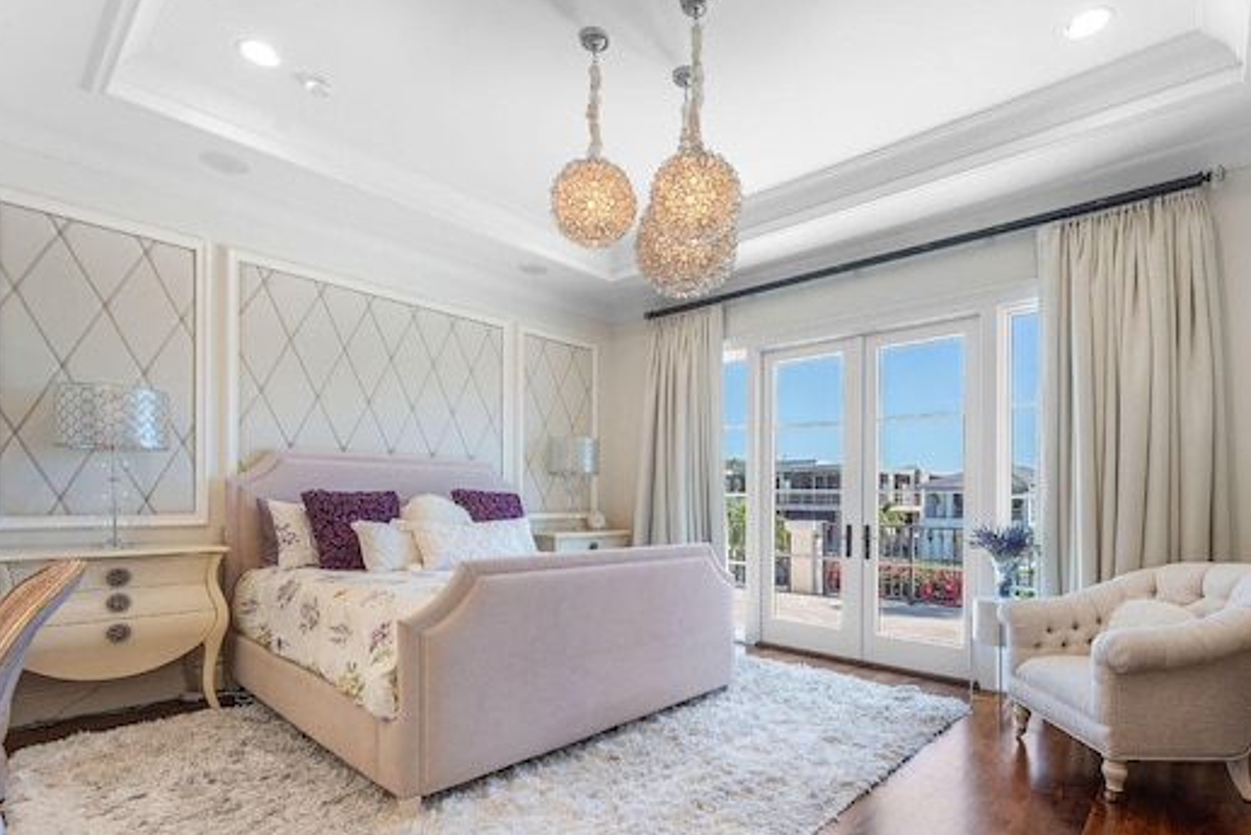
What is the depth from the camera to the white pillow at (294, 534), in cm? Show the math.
Opposite edges: (283, 500), (299, 568)
Real span across the view ≈ 36.2 cm
Span in pixels = √((299 - 283)² + (568 - 500)²) = 70 px
Focal length ≈ 660 px
Distance = focal length · real span / span in pixels = 660 · 36.2 / 70 = 341.3 cm
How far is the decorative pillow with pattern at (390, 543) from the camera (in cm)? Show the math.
Opposite edges: (352, 522), (420, 566)
Real span across the view ≈ 42.1 cm
Span in pixels = √((420 - 352)² + (566 - 522)²) = 81 px
Distance = focal length · real span / span in pixels = 660 · 42.1 / 81 = 343.0 cm
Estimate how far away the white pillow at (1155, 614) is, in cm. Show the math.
Opposite edges: (1108, 619), (1195, 616)
Real span across the view ≈ 34.5 cm
Span in pixels = √((1195 - 1108)² + (619 - 616)²) = 87 px
Distance = focal length · real span / span in pixels = 660 · 34.5 / 87 = 261.7 cm
